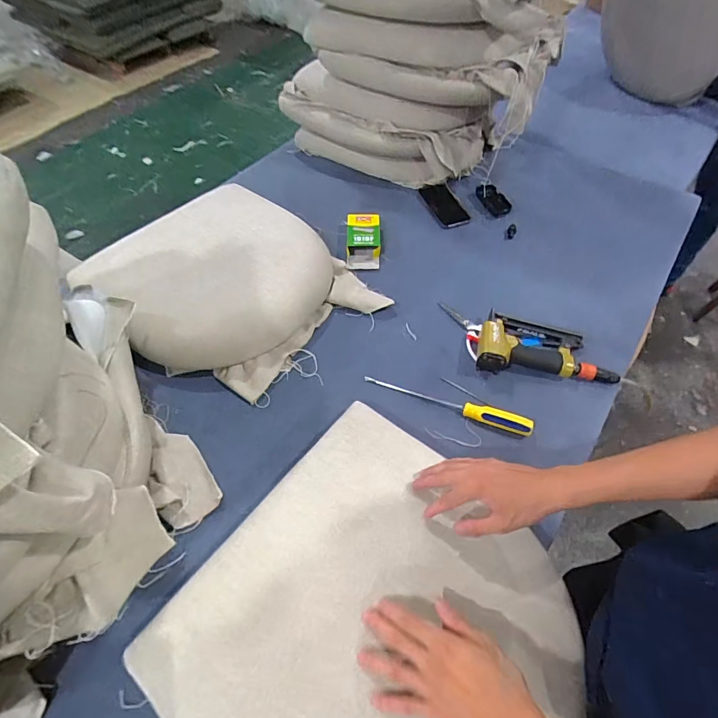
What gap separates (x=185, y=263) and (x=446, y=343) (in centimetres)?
55.5

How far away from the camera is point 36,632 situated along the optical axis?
0.446 meters

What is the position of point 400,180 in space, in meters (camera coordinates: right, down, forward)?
(0.111, -0.481, 1.112)

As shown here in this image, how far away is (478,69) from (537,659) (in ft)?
3.332

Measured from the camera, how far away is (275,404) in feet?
2.406

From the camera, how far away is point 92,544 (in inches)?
19.00

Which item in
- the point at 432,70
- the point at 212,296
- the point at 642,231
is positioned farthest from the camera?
the point at 642,231

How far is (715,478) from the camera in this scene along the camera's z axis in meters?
0.401

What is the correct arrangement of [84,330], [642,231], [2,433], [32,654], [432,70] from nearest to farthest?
[2,433] → [32,654] → [84,330] → [432,70] → [642,231]

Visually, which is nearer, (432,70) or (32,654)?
(32,654)

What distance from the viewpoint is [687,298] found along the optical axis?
5.835ft

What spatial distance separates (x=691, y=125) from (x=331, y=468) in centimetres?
167.7

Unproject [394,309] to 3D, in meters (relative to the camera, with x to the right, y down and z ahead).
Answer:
(0.072, -0.101, 0.851)

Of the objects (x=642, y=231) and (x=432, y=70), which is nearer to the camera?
(x=432, y=70)

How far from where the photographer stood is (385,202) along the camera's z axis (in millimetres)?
1080

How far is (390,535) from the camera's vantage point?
542 millimetres

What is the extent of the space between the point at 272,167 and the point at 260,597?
3.502ft

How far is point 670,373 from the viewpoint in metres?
1.635

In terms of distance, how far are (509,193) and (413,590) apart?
3.043ft

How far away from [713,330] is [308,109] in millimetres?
1796

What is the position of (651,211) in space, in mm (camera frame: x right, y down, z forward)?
(747, -377, 1056)

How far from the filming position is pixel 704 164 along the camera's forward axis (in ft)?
3.960
